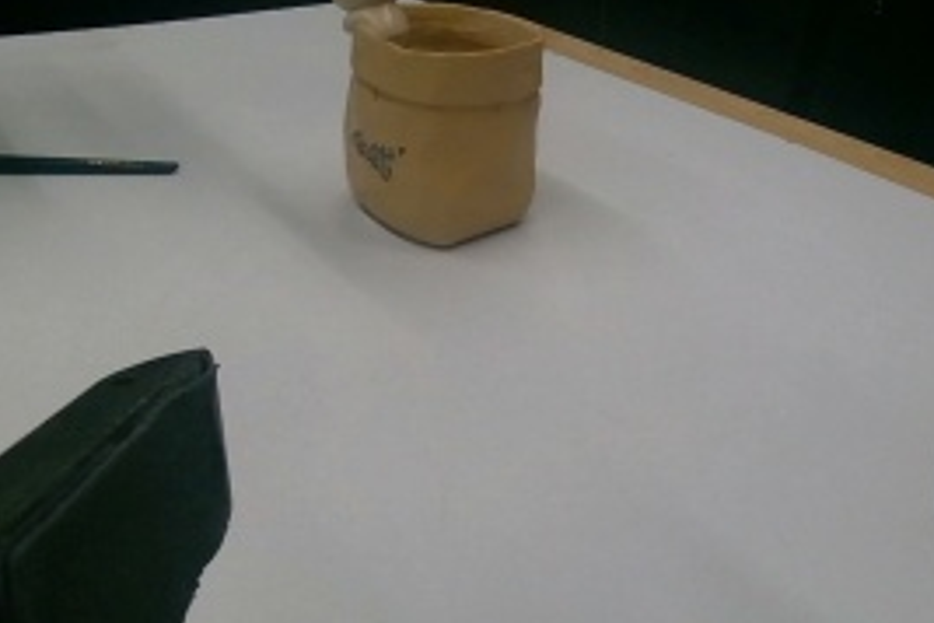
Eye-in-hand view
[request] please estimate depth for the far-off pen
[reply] 34.1 cm
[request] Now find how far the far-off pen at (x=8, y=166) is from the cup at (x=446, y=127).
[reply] 21.3 cm
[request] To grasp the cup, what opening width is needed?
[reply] 7.4 cm
